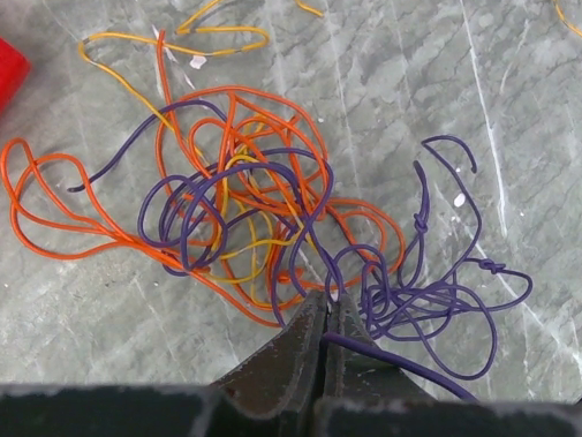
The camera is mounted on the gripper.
Q: Camera distance of the spot at pixel (85, 140)?
A: Around 22.2 centimeters
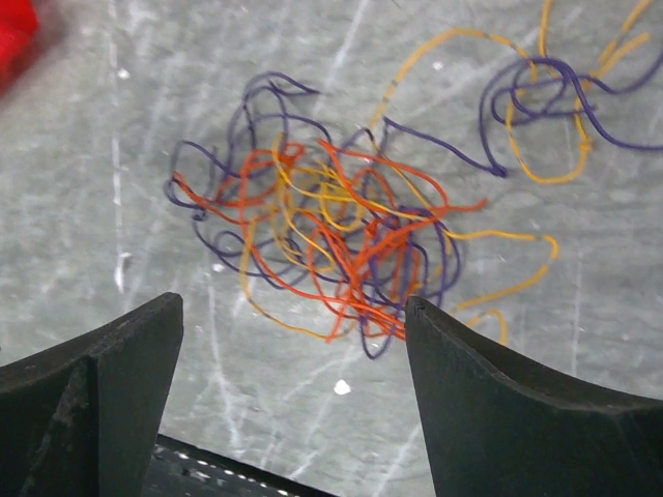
Q: Camera distance of the spot at pixel (60, 311)?
A: Around 34.6 centimeters
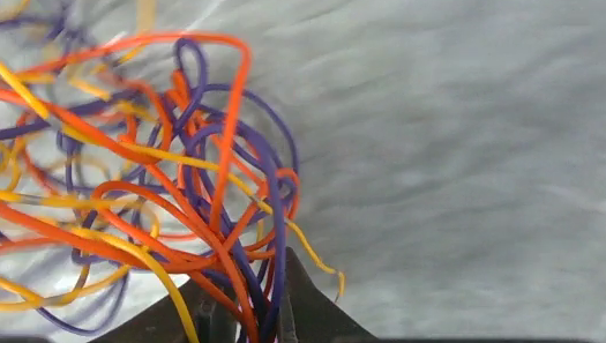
Q: Camera distance of the spot at pixel (571, 322)?
A: Around 17.4 centimeters
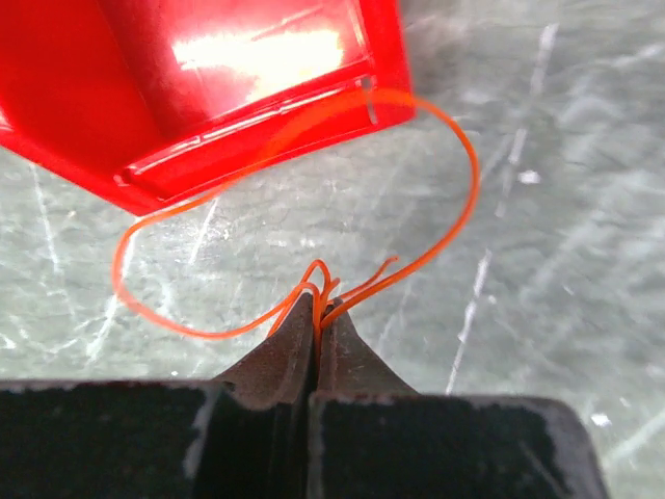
Q: Camera distance of the spot at pixel (208, 295)?
A: Around 23.2 centimeters
